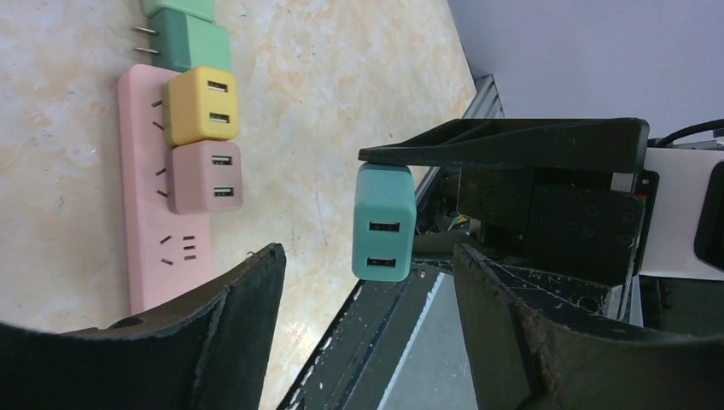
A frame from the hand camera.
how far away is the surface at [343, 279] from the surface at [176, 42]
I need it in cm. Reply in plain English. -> distance from the surface at [176, 42] to the surface at [343, 279] is roughly 25.8 centimetres
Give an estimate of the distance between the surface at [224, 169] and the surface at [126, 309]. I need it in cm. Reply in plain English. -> A string stretched from the surface at [224, 169] to the surface at [126, 309] would measure 11.6 centimetres.
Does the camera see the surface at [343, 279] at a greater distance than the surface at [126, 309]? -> Yes
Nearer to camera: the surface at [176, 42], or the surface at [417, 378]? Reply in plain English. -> Measured from the camera, the closer of the surface at [176, 42] and the surface at [417, 378] is the surface at [176, 42].
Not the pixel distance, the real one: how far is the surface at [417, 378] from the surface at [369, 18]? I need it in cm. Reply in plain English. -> From the surface at [417, 378] to the surface at [369, 18] it is 45.3 centimetres.
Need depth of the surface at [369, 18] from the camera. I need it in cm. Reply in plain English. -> The surface at [369, 18] is at a depth of 43.5 centimetres.
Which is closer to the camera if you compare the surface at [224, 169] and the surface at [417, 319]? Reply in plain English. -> For the surface at [224, 169] versus the surface at [417, 319], closer to the camera is the surface at [224, 169].
